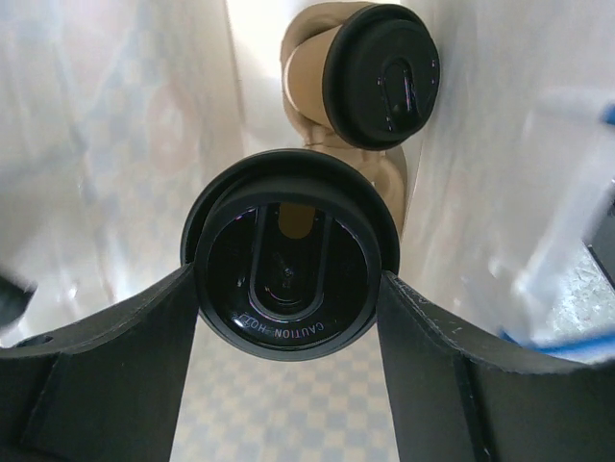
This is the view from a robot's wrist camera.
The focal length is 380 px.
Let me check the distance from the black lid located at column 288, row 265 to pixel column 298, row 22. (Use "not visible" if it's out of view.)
Around 22.1 cm
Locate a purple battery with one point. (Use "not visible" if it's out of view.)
not visible
